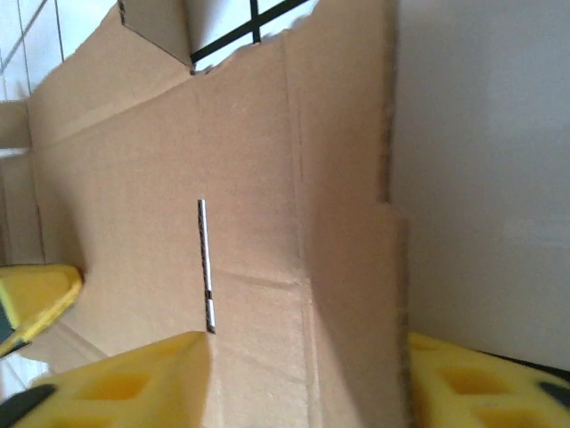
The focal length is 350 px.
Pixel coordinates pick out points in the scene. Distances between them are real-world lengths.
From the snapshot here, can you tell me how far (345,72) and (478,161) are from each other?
0.135 feet

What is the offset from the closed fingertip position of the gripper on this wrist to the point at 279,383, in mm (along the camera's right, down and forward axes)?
(-4, 25, 32)

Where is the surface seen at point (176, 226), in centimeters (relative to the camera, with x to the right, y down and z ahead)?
(-5.0, 0.4, 16.4)

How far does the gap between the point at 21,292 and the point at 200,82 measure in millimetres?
178

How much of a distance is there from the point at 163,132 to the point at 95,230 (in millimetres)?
112

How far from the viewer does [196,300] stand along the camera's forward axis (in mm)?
159

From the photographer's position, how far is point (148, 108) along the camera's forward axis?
17.2 cm

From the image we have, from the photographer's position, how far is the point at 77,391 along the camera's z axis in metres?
0.062

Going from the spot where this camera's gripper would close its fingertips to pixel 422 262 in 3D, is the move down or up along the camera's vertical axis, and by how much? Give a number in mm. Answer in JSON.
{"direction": "up", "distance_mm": 23}

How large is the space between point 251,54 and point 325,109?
39mm

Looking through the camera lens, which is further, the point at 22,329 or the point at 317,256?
the point at 22,329

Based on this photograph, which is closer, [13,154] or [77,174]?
[77,174]

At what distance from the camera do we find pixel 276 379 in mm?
126

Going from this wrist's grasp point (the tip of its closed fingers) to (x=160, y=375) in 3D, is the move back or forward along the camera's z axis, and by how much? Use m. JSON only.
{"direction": "back", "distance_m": 0.026}

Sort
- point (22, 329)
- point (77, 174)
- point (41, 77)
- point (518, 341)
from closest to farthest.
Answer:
1. point (518, 341)
2. point (22, 329)
3. point (77, 174)
4. point (41, 77)

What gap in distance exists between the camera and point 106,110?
0.206 metres

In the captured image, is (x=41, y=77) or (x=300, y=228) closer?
(x=300, y=228)

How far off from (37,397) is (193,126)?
4.36 inches

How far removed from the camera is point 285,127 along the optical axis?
0.111 metres

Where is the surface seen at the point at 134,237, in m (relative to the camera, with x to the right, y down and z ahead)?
(-0.084, 0.011, 0.196)

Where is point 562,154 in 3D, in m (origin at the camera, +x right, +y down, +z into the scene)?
(0.053, -0.012, 0.067)

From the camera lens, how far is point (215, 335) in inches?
5.94

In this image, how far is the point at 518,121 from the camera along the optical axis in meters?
0.071

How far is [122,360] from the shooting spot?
73mm

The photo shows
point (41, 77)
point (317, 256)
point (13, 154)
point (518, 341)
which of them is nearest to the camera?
point (518, 341)

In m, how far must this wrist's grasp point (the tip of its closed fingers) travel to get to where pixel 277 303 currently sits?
0.029

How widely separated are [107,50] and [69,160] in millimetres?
103
